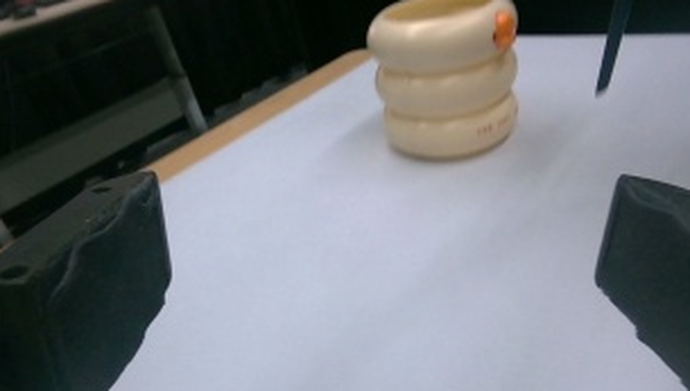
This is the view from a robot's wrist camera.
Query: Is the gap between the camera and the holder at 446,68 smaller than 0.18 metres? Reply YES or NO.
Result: NO.
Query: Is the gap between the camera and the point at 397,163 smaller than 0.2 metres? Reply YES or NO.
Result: NO.
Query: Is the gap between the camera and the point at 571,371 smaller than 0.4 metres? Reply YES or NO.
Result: YES.
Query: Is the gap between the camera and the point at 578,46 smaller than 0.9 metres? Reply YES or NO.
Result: YES.
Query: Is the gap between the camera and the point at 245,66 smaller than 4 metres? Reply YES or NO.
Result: YES.
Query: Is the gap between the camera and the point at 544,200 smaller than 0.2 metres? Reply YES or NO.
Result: NO.
